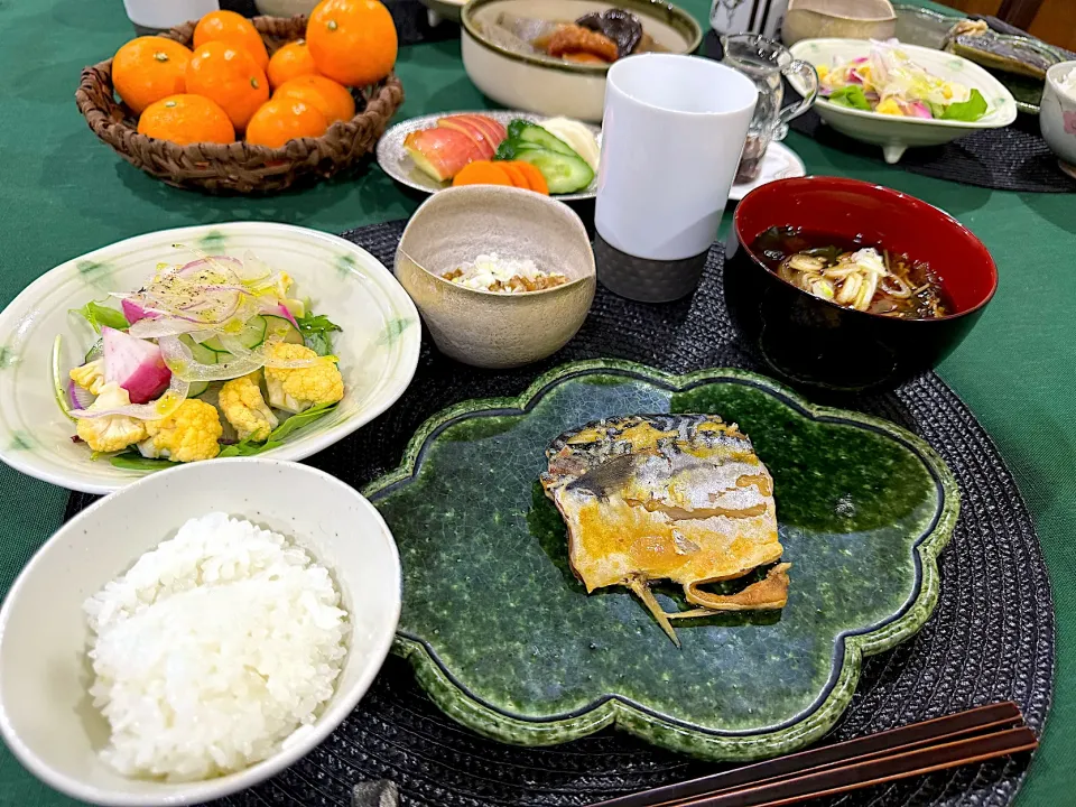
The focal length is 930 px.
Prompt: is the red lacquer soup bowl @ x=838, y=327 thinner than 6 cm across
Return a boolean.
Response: false

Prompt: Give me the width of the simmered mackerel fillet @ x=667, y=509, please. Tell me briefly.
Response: Around 10.9 cm, I'd say.

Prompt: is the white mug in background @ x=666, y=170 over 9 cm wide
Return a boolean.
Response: false

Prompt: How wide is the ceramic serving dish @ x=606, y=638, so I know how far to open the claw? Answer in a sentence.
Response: That'd be about 20.7 cm.

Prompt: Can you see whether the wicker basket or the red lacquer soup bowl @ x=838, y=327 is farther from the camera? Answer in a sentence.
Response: The farther one is the wicker basket.

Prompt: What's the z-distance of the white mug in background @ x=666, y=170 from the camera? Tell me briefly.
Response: Maybe 44.9 cm.

